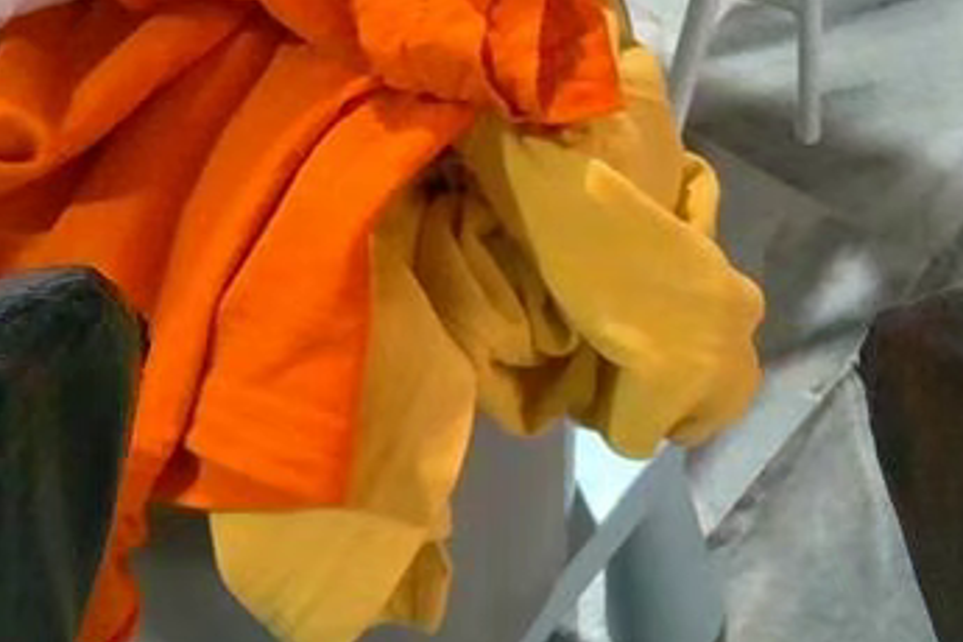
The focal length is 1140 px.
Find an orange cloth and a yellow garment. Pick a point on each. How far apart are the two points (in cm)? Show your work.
Orange cloth: pixel (199, 129), depth ≈ 28.6 cm
Yellow garment: pixel (559, 283), depth ≈ 28.6 cm
Gap across the image ≈ 9.9 cm
Depth gap = 28.6 - 28.6 = 0.0 cm
Straight-line distance = sqrt(gap across the image^2 + depth gap^2) = sqrt(9.9^2 + 0.0^2) = 9.9 cm
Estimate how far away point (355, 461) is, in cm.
26.2
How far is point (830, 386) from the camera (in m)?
0.977
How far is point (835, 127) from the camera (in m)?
1.177
